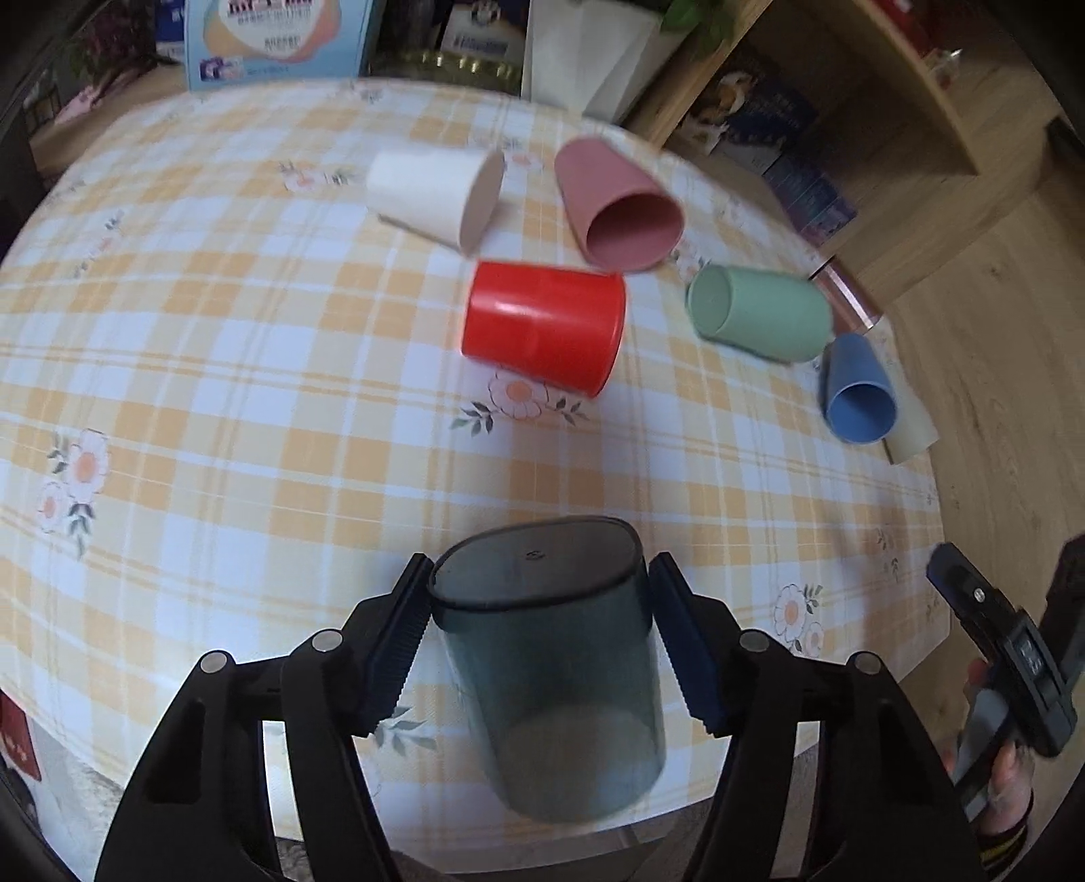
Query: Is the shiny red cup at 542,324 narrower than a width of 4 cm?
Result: No
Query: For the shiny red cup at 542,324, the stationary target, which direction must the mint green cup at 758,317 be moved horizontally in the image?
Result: Left
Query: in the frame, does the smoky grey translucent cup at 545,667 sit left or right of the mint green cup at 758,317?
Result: Left
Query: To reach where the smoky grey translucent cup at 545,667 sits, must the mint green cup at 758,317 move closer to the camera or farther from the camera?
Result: Closer
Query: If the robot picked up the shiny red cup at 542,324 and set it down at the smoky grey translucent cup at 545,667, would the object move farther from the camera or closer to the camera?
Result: Closer
